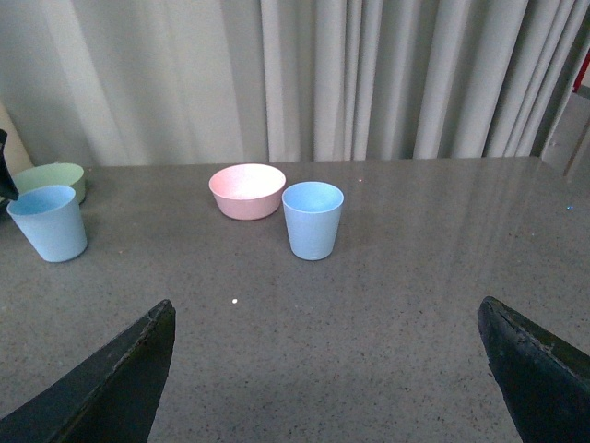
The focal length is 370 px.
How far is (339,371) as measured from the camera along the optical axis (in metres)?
0.345

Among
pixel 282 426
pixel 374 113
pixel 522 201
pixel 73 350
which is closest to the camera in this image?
pixel 282 426

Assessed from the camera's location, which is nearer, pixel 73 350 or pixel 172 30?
pixel 73 350

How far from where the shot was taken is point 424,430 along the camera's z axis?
298 mm

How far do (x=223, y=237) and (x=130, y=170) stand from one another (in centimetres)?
31.7

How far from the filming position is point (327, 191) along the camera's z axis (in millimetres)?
487

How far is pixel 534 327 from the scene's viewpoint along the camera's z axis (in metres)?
0.084

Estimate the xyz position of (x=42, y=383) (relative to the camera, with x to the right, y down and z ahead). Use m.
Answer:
(-0.233, 0.145, 0.335)

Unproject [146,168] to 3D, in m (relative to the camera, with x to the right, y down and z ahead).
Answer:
(-0.295, -0.113, 0.724)

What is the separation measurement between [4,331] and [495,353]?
47.0 centimetres

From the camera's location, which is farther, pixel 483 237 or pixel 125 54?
pixel 125 54

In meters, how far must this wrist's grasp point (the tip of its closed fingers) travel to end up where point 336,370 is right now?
0.272

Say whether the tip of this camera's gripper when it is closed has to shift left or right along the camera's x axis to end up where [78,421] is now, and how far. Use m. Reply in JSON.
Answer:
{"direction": "left", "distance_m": 0.044}

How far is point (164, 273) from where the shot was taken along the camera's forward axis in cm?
46.1

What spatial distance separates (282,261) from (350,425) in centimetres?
22.3

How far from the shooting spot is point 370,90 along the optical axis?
66.2 centimetres

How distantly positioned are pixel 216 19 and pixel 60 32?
0.843ft

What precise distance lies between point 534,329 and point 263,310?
1.133 feet

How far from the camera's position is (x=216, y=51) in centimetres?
62.5

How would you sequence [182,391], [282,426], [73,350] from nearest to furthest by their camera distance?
[282,426]
[182,391]
[73,350]

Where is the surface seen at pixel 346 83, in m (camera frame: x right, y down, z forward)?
(0.090, -0.253, 0.652)

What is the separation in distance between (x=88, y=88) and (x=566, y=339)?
791 millimetres

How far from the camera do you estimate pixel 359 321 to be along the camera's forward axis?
1.295 ft

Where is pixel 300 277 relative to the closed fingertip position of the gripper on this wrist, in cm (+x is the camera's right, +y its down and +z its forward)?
(-0.2, 4.1, 35.4)

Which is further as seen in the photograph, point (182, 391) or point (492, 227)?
point (492, 227)

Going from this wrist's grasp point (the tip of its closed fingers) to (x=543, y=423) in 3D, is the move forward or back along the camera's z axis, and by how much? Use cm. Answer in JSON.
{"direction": "back", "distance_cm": 2.3}

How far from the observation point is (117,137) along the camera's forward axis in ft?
2.309
